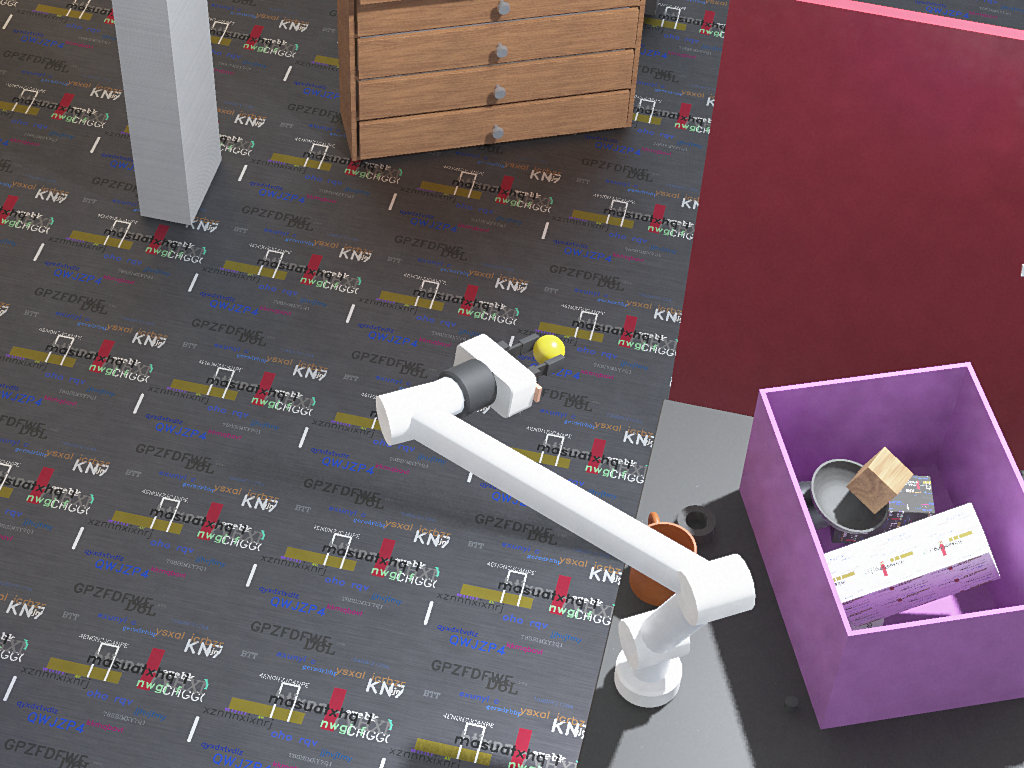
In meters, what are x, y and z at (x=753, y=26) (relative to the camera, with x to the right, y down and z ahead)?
(0.338, -0.501, 2.909)

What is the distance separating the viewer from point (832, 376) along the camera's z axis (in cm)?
340.9

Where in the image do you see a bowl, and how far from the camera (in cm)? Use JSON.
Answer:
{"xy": [842, 499], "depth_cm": 277.7}

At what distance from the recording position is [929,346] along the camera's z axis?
330.6 centimetres

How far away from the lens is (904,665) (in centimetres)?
262.5

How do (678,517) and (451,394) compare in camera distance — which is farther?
(678,517)

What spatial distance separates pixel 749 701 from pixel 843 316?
80.2 centimetres

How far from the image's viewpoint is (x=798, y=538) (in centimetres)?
269.9

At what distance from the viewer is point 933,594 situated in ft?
8.924

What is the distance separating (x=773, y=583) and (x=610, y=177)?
6.256ft

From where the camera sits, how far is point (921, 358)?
3.331 metres

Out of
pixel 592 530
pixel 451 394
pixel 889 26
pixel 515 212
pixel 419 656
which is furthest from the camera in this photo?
pixel 515 212

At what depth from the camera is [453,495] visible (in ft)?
13.161

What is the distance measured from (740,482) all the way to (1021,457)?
728 mm

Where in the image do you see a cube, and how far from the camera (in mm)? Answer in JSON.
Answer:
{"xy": [879, 480], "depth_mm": 2705}

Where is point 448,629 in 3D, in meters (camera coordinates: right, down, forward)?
(-0.117, 0.451, 3.812)

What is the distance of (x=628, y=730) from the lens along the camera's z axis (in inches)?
106.15

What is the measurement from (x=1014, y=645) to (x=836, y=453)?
414 mm

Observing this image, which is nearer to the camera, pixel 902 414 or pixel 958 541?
pixel 958 541
